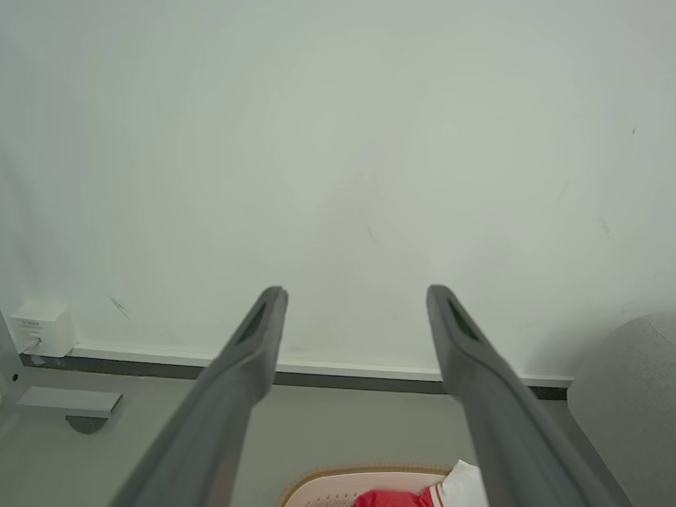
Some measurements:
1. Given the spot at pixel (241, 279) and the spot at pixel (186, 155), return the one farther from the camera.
the spot at pixel (241, 279)
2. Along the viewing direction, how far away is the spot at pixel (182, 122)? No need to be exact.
approximately 50 centimeters
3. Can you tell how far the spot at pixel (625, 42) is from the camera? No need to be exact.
approximately 46 centimeters
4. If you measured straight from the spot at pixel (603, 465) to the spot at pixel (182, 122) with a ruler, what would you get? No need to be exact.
approximately 87 centimeters
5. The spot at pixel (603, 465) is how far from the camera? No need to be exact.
approximately 56 centimeters
